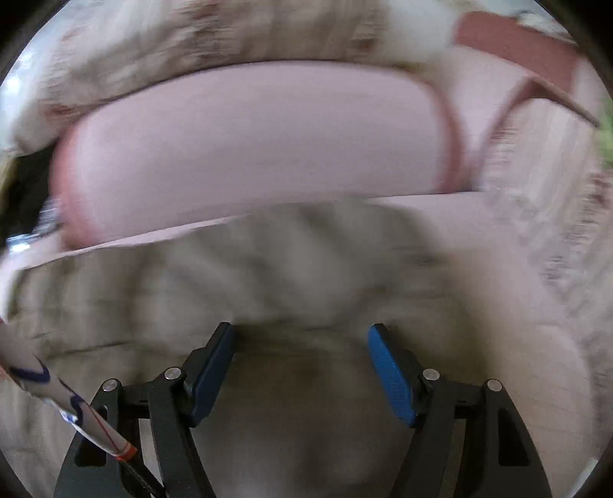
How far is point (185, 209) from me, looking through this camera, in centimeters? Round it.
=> 29 centimeters
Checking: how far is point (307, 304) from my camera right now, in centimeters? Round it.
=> 13 centimeters
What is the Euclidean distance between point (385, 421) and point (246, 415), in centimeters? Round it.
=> 6 centimeters
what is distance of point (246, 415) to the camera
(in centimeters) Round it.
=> 9 centimeters
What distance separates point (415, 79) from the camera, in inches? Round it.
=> 11 inches
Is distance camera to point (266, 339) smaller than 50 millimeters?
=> No
